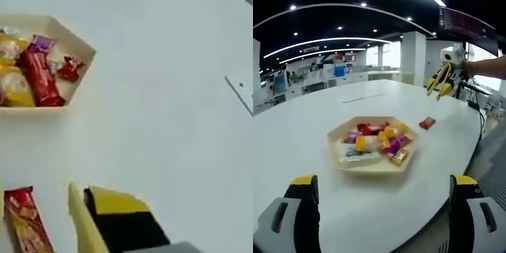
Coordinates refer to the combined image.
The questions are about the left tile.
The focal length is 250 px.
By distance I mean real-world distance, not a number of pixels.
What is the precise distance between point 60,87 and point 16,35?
0.370 feet

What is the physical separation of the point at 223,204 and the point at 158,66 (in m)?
0.24

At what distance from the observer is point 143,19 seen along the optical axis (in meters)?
0.52

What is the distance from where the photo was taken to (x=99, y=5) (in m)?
0.51

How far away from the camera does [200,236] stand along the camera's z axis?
25.8 cm

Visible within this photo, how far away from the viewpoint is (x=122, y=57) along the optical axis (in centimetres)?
40.6

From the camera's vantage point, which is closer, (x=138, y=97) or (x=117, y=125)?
(x=117, y=125)

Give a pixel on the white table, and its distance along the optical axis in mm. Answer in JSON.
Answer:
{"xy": [187, 88], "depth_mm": 408}

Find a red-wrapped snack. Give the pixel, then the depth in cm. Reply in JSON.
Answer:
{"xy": [30, 230], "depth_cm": 19.7}

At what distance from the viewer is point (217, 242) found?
259 millimetres

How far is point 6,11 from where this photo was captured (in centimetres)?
40.2

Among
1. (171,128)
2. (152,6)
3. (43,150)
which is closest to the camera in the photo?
(43,150)

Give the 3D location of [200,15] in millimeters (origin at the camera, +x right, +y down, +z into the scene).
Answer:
(225, -289, 643)

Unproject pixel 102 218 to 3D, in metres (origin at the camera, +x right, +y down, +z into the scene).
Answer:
(-0.007, 0.034, 0.090)

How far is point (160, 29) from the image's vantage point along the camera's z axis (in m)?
0.51

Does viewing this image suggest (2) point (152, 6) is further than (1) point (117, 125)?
Yes

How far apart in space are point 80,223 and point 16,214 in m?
0.14

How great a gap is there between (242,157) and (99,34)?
1.043 ft

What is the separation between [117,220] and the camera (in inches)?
3.55
